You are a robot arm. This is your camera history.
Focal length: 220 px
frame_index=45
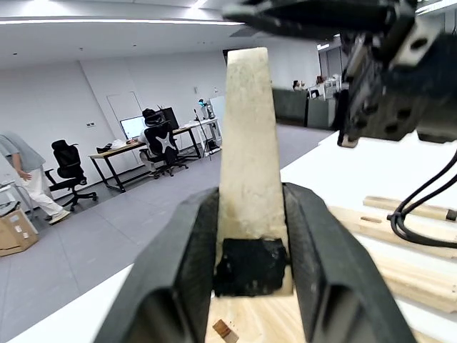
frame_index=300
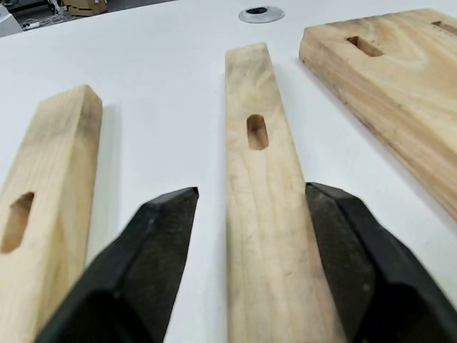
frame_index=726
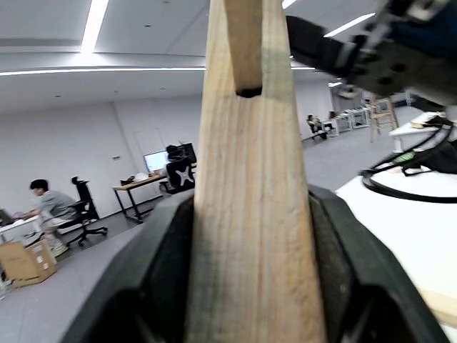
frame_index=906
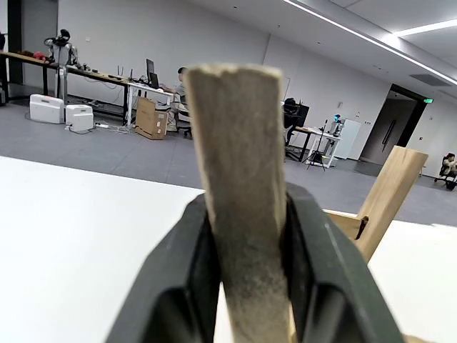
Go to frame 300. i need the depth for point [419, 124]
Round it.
12 centimeters
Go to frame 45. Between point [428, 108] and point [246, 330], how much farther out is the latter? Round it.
11 centimeters
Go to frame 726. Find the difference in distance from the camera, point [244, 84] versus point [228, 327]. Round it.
3 centimeters
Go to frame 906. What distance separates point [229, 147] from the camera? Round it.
6 centimeters
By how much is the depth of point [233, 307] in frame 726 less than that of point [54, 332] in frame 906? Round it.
13 centimeters
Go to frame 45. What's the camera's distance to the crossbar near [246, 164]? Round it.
9 centimeters
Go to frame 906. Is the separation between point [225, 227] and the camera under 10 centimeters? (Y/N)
Y
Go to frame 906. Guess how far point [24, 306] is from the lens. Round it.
21 centimeters
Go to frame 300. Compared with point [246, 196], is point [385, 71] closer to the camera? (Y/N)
N
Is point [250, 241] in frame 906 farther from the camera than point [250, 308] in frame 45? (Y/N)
N
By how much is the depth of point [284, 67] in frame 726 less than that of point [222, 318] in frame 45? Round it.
17 centimeters
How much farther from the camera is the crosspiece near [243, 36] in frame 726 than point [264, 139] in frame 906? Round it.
2 centimeters
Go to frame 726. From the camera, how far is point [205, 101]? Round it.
10 centimeters
